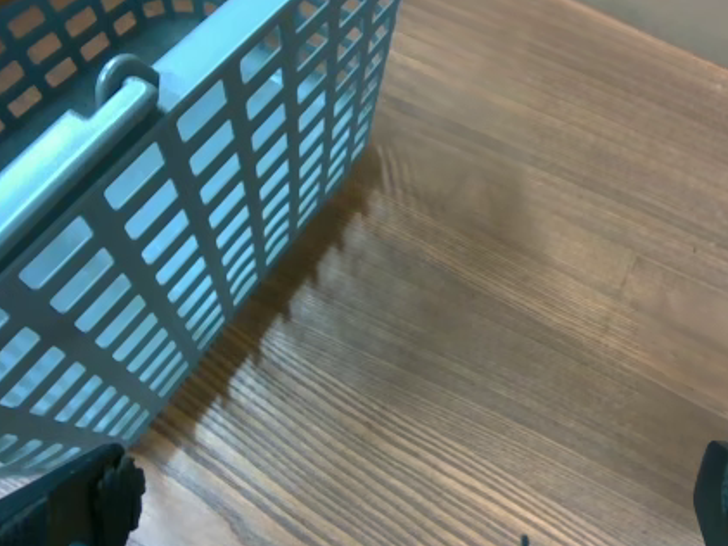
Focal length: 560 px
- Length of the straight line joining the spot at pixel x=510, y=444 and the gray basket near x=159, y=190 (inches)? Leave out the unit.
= 11.6
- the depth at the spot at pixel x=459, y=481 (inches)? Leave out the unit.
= 15.1
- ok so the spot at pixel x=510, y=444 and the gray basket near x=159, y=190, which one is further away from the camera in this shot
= spot at pixel x=510, y=444
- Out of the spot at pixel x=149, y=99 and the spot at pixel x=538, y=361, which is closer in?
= spot at pixel x=149, y=99
